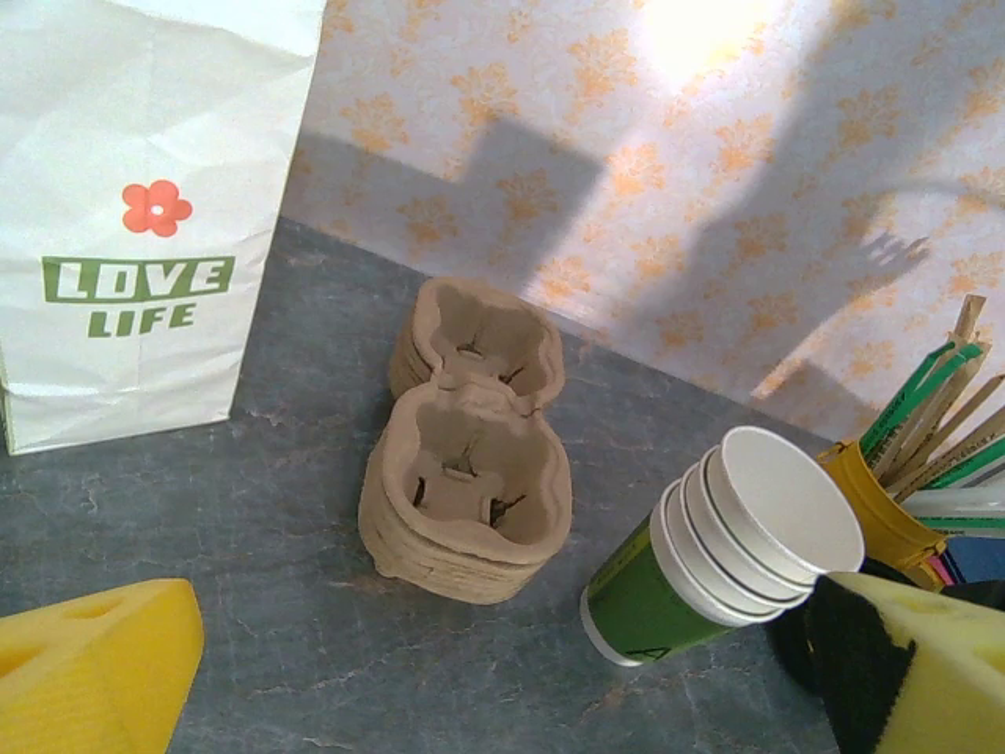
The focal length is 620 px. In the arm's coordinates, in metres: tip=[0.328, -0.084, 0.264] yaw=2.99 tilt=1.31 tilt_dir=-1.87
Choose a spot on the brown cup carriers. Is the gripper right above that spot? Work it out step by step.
Brown cup carriers: at (467, 472)
Going straight down, the gripper lands: below the image
Error right in the image: about 0.079 m
Error up in the image: about 0.193 m
Image right, in the arm's axes = (cos(yaw), sin(yaw)) = (cos(2.99), sin(2.99)) = (-0.989, 0.151)
Image up, in the arm's axes = (-sin(yaw), cos(yaw)) = (-0.151, -0.989)
Move = error right * image right + error up * image up = 0.079 * (-0.989, 0.151) + 0.193 * (-0.151, -0.989) = (-0.107, -0.179) m
New position = tip + move = (0.328, -0.084) + (-0.107, -0.179) = (0.221, -0.263) m
Length of the move = sqrt((-0.107)^2 + (-0.179)^2) = 0.209 m
Lined up (within 0.02 m)? 0.209 >= 0.02, so no
